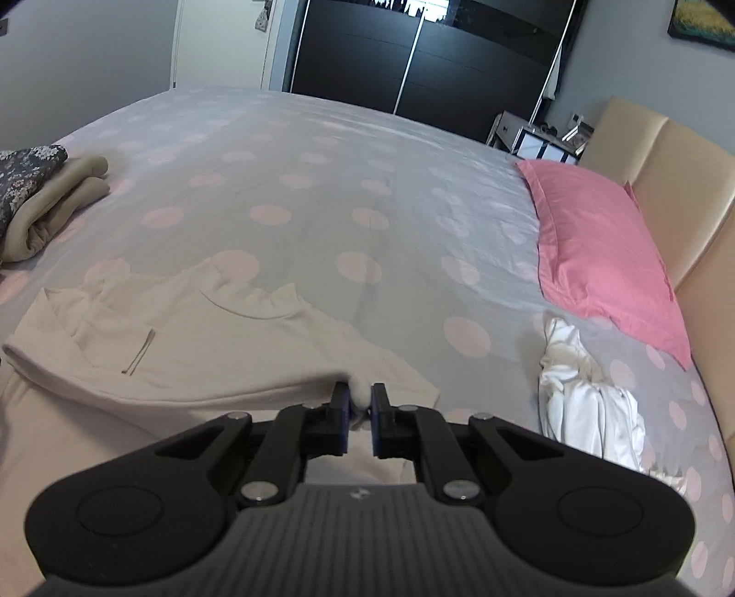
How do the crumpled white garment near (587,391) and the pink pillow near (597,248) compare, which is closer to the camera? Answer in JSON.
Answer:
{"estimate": "crumpled white garment"}
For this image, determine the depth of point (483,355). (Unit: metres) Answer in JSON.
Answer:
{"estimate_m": 0.443}
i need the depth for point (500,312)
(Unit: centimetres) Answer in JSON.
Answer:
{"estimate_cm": 52.0}
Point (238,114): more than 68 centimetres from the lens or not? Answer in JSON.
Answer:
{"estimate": true}
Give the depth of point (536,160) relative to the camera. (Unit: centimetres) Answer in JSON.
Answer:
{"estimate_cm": 103.0}
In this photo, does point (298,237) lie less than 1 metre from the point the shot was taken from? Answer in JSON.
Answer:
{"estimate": true}
